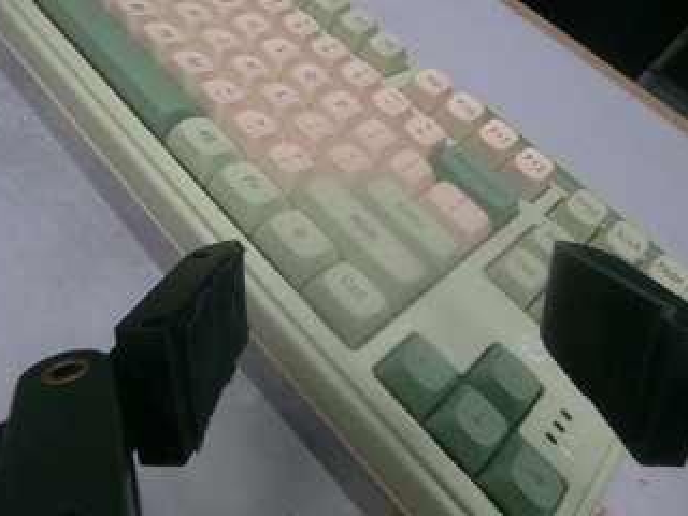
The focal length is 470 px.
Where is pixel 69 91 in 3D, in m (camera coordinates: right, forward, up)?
(-0.095, 0.165, 0.058)

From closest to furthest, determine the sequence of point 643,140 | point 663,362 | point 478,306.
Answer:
point 663,362 < point 478,306 < point 643,140

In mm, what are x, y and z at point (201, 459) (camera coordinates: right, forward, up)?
(-37, 123, -53)

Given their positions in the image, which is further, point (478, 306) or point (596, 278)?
point (478, 306)

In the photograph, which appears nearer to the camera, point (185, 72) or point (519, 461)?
point (519, 461)

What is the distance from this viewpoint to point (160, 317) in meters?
0.069

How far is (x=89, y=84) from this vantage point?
0.536 feet

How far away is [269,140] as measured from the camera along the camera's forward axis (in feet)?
0.531

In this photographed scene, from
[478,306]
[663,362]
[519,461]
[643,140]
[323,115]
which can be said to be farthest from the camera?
[643,140]

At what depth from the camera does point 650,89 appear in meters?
1.404

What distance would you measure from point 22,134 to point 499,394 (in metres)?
0.182

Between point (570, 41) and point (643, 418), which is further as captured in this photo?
point (570, 41)

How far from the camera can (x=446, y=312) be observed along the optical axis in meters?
0.146

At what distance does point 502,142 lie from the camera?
0.619 feet

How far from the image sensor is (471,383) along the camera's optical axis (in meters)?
0.131

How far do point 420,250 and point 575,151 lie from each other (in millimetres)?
192

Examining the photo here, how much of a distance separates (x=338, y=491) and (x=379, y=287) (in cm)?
5.8

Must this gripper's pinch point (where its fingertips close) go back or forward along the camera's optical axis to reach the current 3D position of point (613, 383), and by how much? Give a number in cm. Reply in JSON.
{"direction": "back", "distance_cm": 3.3}

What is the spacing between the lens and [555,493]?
0.116 m

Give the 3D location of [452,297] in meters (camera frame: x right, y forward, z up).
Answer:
(0.035, 0.149, -0.013)

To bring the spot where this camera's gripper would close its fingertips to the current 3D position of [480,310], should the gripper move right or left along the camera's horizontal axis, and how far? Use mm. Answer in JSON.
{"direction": "right", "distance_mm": 32}

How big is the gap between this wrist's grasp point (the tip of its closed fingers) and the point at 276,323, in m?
0.039

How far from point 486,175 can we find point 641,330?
113 millimetres

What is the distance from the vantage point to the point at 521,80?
0.323m

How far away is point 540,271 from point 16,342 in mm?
159

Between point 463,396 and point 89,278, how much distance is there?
11.5 cm

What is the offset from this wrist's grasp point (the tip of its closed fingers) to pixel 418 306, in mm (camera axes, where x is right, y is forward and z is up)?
(11, 32, -8)
